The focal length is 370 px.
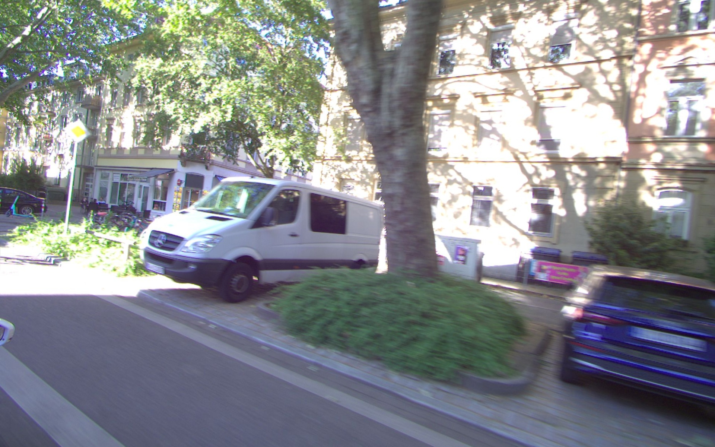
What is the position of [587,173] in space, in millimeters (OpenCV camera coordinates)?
(8774, -2236, 14148)

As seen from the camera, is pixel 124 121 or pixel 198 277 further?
pixel 124 121

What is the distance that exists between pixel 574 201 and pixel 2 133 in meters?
66.5

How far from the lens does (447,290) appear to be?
5.40m

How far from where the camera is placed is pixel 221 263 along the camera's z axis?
19.5ft

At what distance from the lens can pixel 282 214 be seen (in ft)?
24.9

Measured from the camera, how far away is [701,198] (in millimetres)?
12343

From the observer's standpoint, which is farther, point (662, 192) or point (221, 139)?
point (221, 139)

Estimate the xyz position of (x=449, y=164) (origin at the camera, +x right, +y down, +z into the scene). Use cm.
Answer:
(417, -307, 1700)

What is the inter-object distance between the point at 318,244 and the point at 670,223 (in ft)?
41.6

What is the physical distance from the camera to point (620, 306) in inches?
153

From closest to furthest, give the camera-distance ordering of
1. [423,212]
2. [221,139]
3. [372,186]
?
[423,212] < [372,186] < [221,139]

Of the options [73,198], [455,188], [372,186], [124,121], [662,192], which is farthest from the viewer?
[73,198]

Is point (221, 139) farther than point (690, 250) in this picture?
Yes

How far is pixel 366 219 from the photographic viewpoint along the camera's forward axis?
950 centimetres

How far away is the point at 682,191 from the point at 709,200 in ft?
2.53

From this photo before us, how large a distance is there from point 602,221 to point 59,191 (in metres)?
41.1

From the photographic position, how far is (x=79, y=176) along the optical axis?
3667 centimetres

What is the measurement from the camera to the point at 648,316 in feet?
11.9

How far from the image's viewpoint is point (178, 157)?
27475 millimetres

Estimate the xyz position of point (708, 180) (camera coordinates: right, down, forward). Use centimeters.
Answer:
(1166, -169, 1227)

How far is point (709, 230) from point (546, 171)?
541cm

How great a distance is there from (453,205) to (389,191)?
11.9 m
